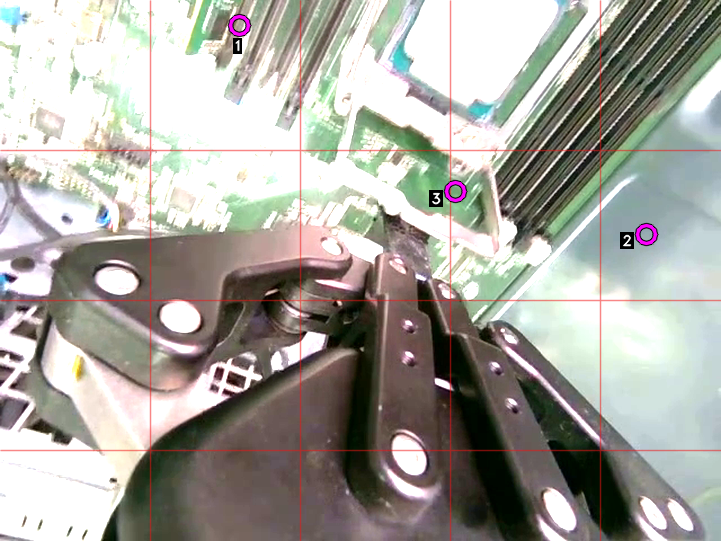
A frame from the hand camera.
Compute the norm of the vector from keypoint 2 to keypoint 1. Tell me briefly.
roughly 17.2 cm
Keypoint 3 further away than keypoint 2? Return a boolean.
true
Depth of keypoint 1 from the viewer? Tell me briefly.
Depth: 15.8 cm.
